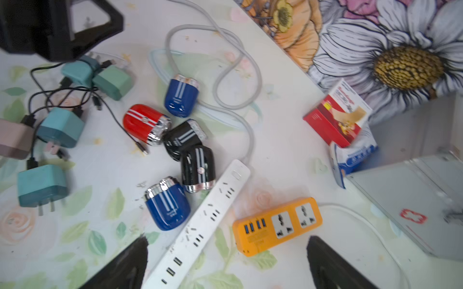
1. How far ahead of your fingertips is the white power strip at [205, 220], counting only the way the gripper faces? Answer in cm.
I'd say 11.8cm.
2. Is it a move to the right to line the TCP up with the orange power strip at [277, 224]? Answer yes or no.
yes
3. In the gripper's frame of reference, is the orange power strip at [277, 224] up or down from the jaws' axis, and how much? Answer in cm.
Move 13.6cm down.
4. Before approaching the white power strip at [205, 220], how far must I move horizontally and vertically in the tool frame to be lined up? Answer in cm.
Move 3.6cm left and 11.5cm down.
